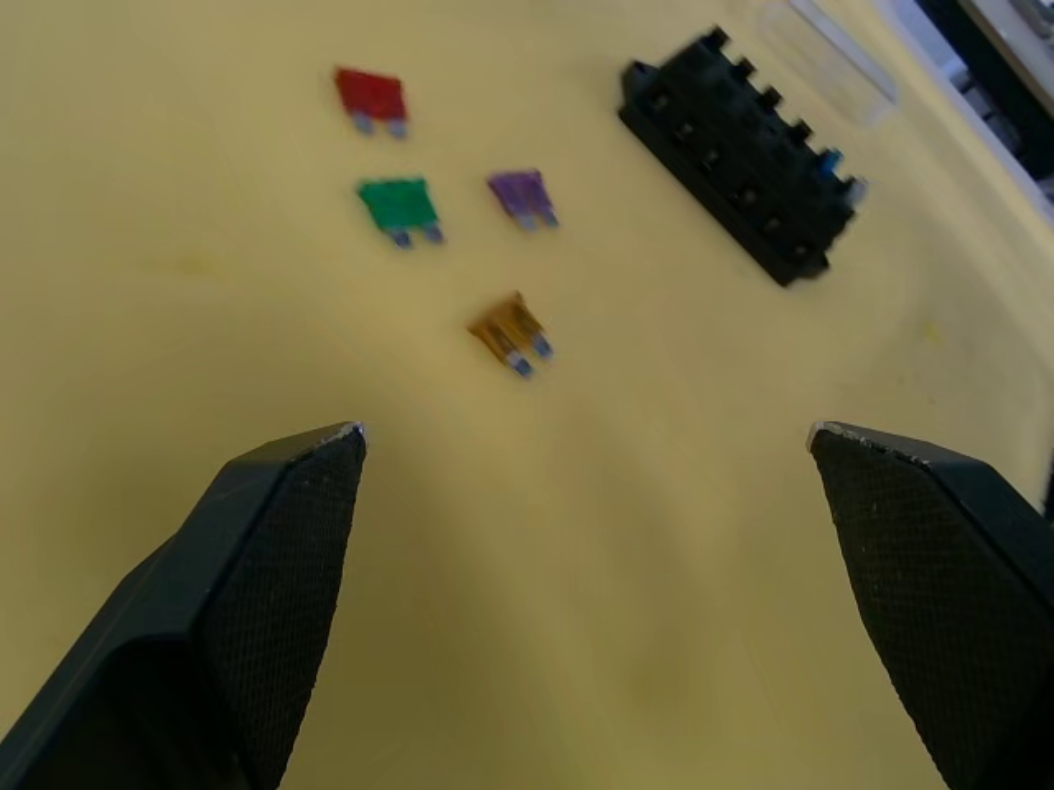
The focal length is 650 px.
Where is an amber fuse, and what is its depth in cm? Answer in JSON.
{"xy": [506, 331], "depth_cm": 16.6}
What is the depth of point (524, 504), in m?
0.147
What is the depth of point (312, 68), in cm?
17.9
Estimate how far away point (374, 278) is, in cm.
15.6
